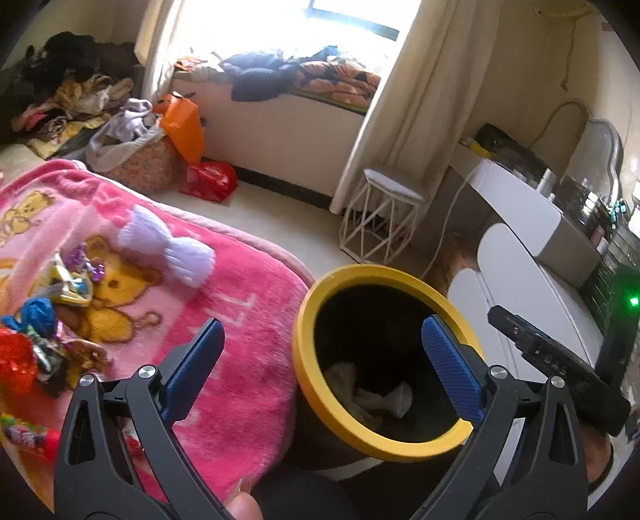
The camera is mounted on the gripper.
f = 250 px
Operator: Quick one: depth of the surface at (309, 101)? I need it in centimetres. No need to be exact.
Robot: 121 cm.
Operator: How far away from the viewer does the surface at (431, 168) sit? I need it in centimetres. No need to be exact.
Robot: 121 cm.
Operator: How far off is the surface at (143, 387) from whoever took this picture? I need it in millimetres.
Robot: 54 mm.
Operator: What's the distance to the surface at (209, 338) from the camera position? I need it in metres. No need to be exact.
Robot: 0.09 m.
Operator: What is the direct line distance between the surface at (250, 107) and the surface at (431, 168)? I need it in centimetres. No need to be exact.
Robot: 112 cm.
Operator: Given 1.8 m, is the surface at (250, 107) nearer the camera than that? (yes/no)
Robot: Yes.
